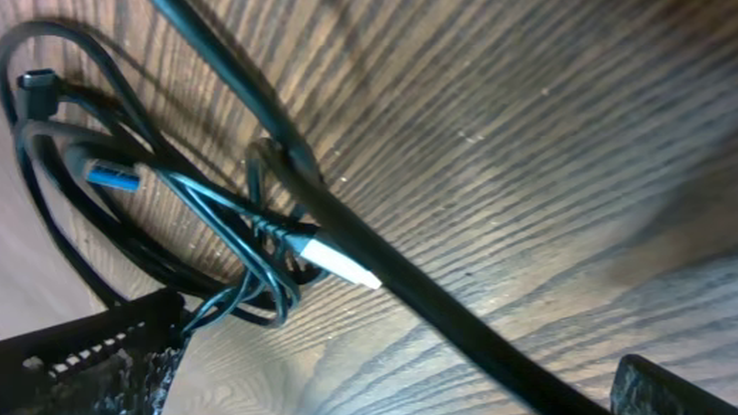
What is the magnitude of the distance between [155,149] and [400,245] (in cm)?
9.4

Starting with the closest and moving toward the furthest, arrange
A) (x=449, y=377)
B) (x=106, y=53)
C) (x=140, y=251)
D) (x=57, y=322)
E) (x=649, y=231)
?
(x=649, y=231), (x=106, y=53), (x=449, y=377), (x=140, y=251), (x=57, y=322)

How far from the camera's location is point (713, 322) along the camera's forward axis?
0.10m

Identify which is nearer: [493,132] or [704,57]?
[704,57]

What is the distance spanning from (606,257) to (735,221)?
2.6cm

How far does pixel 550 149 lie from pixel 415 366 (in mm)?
128

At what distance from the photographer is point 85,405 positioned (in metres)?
0.07

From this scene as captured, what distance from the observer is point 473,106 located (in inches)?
3.59

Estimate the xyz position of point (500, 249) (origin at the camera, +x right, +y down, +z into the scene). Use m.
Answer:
(0.034, 0.011, 0.115)

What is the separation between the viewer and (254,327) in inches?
10.58

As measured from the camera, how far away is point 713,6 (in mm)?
60

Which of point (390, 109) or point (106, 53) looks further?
point (106, 53)

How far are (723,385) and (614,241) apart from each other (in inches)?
2.00

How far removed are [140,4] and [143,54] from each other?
0.02 m

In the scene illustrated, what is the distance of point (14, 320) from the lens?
80.3cm

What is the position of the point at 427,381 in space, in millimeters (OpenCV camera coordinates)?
(25, 74, 195)

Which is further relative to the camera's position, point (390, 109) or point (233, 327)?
point (233, 327)

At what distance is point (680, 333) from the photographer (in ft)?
0.34

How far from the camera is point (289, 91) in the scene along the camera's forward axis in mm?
116

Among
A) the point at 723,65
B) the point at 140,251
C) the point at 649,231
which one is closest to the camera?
the point at 723,65

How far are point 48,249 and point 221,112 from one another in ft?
1.31

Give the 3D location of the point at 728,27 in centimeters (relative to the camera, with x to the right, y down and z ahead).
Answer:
(5.0, -2.5, 6.1)

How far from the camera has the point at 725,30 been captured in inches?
2.40
